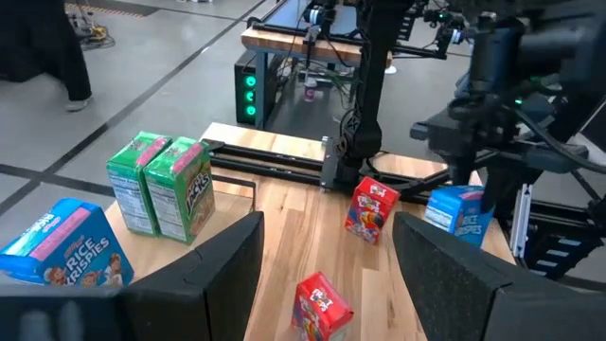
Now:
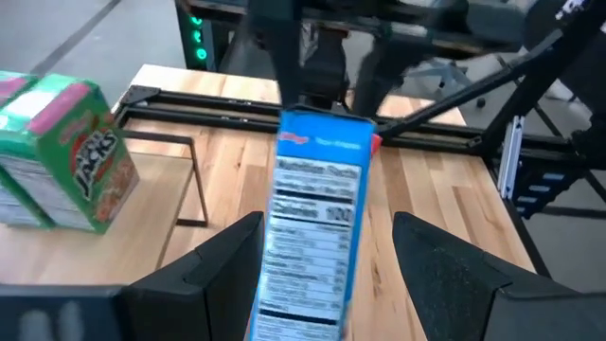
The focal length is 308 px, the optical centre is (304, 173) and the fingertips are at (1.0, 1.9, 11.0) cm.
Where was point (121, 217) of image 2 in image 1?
[202, 234]
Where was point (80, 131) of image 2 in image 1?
[193, 172]
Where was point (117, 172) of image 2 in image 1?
[205, 202]
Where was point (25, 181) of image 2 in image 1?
[157, 201]
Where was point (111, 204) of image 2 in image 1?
[198, 224]
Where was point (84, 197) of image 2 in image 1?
[187, 216]
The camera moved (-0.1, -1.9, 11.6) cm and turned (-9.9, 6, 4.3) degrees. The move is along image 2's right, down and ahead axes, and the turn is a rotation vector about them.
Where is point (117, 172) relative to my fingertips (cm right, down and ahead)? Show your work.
Same point in image 1: (205, 202)
Lens distortion: small
Corrected for the turn = (205, 202) rotated by (9.9, -6, -4.3) degrees = (169, 158)
Shift in x = 169 - 117 = 52 px
Pixels from centre = 169 - 304 = -135 px
Depth = (focal length * move right - pixels from centre * move ahead) / shift = (308 * (-0.1) - (-135) * 11.6) / 52 = (-30.8 - (-1566)) / 52 = 1535.2 / 52 = 29.5 cm
Right of the camera ≈ -18.1 cm
Down from the camera ≈ 0.0 cm
From the fingertips = (right, down, depth) - fingertips = (-18.1, 0.0, 29.5) - (1.0, 1.9, 11.0) = (-19.1, -1.9, 18.5) cm
Between the fingers? no
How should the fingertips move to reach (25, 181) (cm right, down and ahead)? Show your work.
Same point in image 1: (157, 201)
Lens distortion: small
Corrected for the turn = (157, 201) rotated by (9.9, -6, -4.3) degrees = (117, 161)
Shift in x = 117 - 25 = 92 px
Pixels from centre = 117 - 304 = -187 px
Depth = (focal length * move right - pixels from centre * move ahead) / shift = (308 * (-0.1) - (-187) * 11.6) / 92 = (-30.8 - (-2169.2)) / 92 = 2138.4 / 92 = 23.2 cm
Right of the camera ≈ -21.4 cm
Down from the camera ≈ 0.6 cm
From the fingertips = (right, down, depth) - fingertips = (-21.4, 0.6, 23.2) - (1.0, 1.9, 11.0) = (-22.4, -1.3, 12.2) cm
Between the fingers? no
